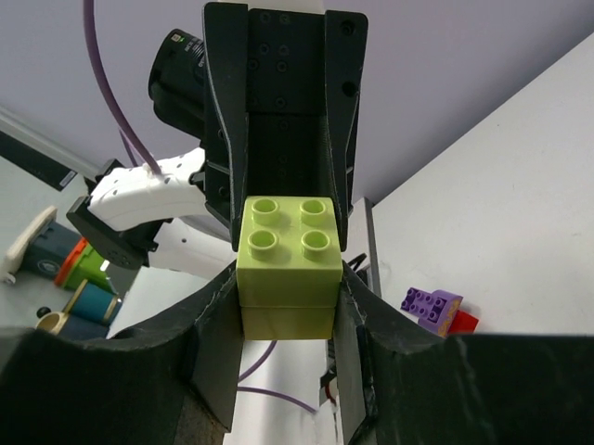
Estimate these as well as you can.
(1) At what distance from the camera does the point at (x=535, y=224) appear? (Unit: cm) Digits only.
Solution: 42.7
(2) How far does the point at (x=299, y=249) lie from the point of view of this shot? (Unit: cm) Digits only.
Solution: 11.8
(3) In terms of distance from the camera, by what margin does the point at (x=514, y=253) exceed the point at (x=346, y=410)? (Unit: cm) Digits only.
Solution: 34.0
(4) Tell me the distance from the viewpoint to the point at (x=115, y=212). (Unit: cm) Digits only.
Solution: 42.3
